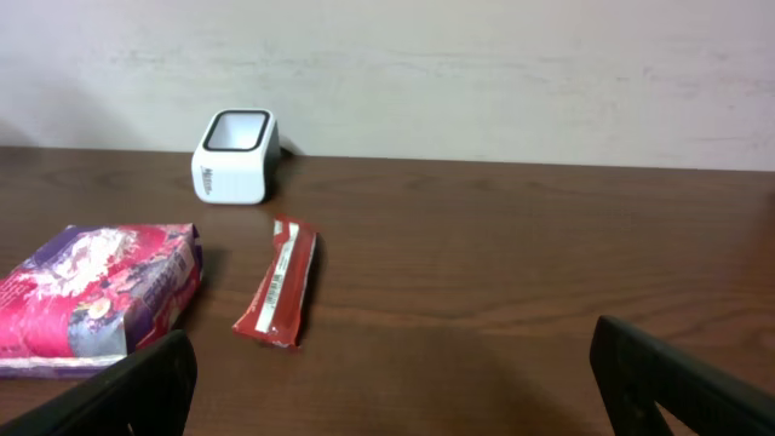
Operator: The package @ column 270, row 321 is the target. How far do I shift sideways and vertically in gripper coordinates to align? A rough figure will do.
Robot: Left: 3 inches, down: 5 inches.
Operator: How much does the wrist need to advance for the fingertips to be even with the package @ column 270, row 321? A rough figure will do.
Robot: 6 inches.
